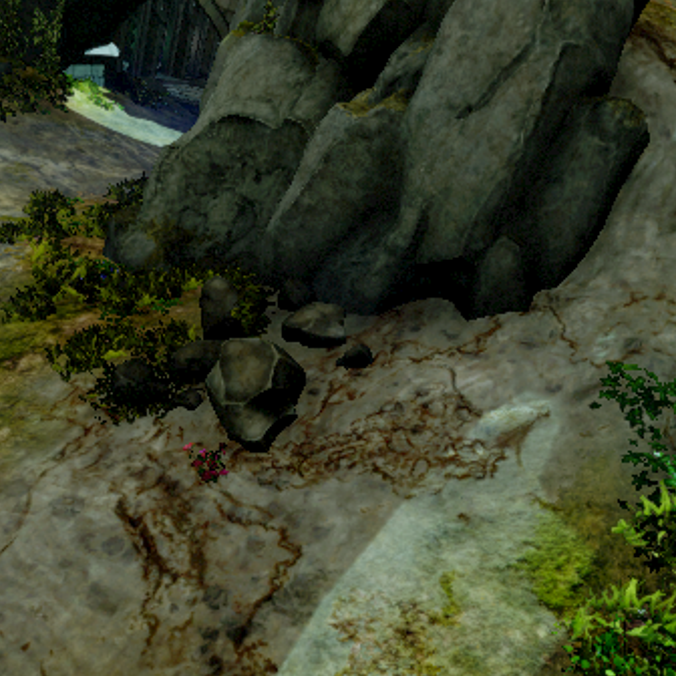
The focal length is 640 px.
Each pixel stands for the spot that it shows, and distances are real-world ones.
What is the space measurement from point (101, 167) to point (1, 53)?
6.57 m

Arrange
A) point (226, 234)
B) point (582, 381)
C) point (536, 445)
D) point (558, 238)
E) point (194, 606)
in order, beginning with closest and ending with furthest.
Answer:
point (194, 606) → point (536, 445) → point (582, 381) → point (558, 238) → point (226, 234)

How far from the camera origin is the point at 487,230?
25.1 feet

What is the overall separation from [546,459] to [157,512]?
12.4 ft

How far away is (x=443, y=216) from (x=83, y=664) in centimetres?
597

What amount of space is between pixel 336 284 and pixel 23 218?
8004 mm

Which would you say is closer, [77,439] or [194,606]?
[194,606]

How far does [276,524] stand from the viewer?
19.9 feet

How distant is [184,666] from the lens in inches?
196

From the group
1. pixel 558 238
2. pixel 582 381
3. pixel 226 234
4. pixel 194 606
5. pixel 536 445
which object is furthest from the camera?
pixel 226 234

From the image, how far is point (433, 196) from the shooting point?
25.6ft

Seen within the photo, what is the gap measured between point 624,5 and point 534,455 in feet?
16.3

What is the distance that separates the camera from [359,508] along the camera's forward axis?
6.15m

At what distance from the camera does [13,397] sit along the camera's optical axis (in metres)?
7.79

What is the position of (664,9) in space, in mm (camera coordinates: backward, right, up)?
(-10141, 4469, 4608)

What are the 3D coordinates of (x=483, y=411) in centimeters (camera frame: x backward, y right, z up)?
(-687, 142, -76)

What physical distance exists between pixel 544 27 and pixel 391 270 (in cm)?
293

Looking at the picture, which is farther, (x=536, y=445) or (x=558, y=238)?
(x=558, y=238)

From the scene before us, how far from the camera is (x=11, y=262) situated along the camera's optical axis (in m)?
11.2

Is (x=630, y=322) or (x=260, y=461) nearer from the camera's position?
(x=260, y=461)

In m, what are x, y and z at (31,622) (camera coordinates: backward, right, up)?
(-5.21, -2.69, -2.50)

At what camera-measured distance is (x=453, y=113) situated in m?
7.73

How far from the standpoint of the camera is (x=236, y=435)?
6.82m
